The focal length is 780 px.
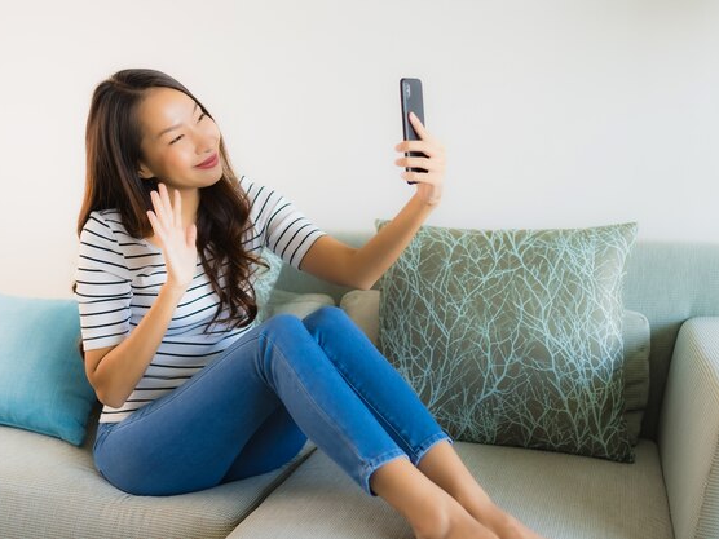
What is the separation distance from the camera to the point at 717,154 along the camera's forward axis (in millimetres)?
1827

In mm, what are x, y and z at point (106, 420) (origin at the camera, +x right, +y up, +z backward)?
(-494, -295, -1529)

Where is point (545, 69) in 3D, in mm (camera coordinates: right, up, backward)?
(456, 493, -1910)

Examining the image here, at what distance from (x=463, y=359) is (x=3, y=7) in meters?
1.87

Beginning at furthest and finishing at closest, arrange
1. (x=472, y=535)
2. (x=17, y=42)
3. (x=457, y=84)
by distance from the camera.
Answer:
(x=17, y=42) > (x=457, y=84) > (x=472, y=535)

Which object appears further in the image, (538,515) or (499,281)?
(499,281)

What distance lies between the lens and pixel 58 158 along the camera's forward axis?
8.12 ft

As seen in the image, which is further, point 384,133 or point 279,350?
point 384,133

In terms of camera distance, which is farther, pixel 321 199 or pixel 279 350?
pixel 321 199

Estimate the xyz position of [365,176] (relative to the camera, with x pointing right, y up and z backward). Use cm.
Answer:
(2, 25, -213)

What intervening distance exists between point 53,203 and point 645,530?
2010mm

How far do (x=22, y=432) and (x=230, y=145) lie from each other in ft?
3.16

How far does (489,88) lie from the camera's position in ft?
6.45

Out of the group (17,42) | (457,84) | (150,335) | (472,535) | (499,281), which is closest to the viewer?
(472,535)

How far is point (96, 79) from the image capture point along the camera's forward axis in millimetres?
2390

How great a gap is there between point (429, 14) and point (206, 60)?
2.20ft

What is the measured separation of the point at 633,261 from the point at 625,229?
0.15m

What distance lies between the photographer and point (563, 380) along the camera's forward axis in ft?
5.10

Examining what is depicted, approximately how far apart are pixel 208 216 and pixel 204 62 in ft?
2.72

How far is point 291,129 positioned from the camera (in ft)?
7.16

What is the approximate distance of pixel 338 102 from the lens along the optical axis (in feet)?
6.94

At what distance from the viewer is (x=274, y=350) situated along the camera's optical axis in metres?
1.29

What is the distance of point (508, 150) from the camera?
198 centimetres
